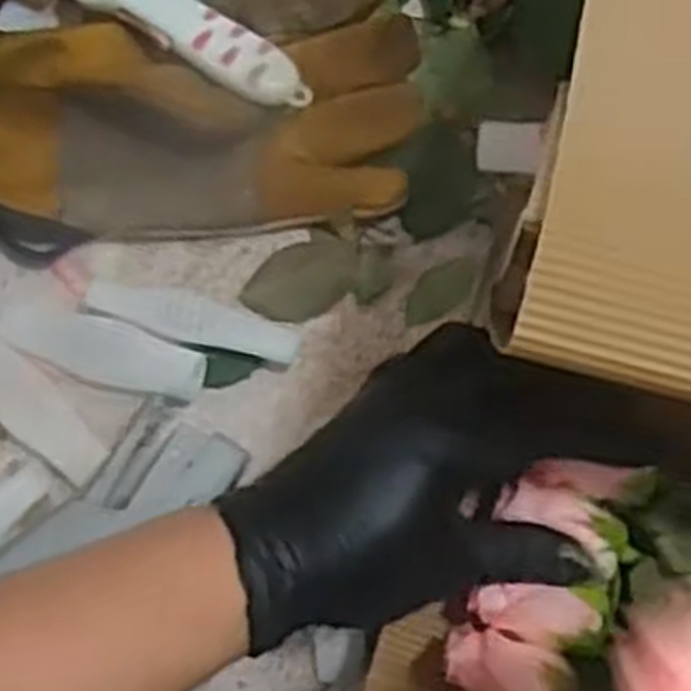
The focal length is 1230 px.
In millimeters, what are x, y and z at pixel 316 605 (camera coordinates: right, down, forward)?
(-9, 81, 384)

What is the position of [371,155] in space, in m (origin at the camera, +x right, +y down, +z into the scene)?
(0.011, -0.081, 0.525)

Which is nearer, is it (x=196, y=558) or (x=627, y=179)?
(x=627, y=179)

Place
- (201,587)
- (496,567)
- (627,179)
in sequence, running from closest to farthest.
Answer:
(627,179) < (201,587) < (496,567)

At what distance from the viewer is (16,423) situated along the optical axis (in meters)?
0.509

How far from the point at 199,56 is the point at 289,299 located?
0.107 m

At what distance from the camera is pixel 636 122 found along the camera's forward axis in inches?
13.23

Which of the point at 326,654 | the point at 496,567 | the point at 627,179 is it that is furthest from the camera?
the point at 326,654

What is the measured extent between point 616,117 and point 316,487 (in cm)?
14.7

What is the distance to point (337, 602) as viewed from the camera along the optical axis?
1.272 feet

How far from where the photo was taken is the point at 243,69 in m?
0.497

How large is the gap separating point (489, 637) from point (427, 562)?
3.7 cm

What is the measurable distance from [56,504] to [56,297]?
3.50 inches

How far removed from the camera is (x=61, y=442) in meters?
0.505

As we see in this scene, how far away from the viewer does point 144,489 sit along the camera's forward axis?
1.610 ft

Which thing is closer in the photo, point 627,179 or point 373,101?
point 627,179

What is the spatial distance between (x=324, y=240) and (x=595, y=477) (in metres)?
0.168

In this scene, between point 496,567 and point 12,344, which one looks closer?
point 496,567

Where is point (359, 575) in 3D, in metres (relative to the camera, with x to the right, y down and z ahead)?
(0.004, 0.072, 0.387)

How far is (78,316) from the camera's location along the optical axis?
51.5 cm

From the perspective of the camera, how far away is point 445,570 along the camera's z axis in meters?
0.406

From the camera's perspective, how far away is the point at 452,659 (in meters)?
0.412

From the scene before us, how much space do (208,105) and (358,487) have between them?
20.1 cm
